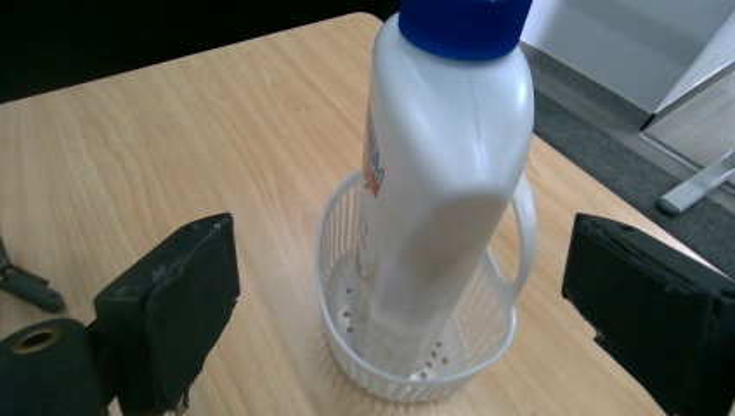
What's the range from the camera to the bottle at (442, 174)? Somewhere near 103 millimeters.
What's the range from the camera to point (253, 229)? Somewhere near 315 millimeters.
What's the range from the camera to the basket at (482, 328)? Somewhere near 219 millimeters.
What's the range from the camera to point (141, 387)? Somewhere near 61 millimeters.
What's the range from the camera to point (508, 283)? Somewhere near 184 millimeters.
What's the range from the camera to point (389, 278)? Somewhere near 156 millimeters.
